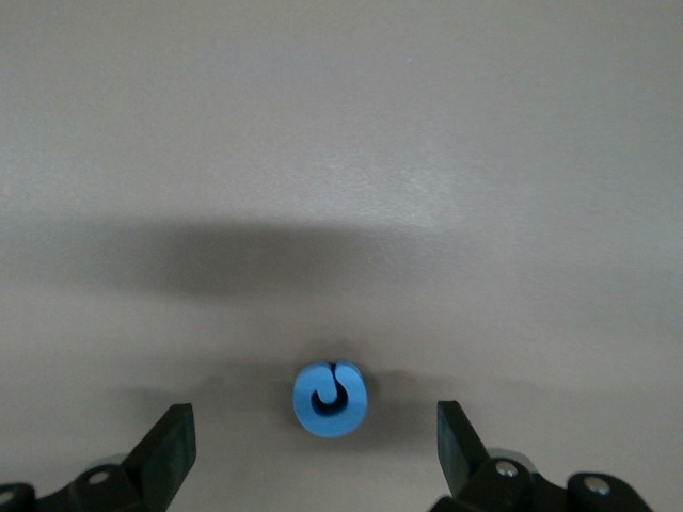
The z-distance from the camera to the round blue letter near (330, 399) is 7 in.
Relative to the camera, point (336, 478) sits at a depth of 7 in.
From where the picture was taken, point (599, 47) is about 7 in away.
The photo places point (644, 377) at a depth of 7 in.
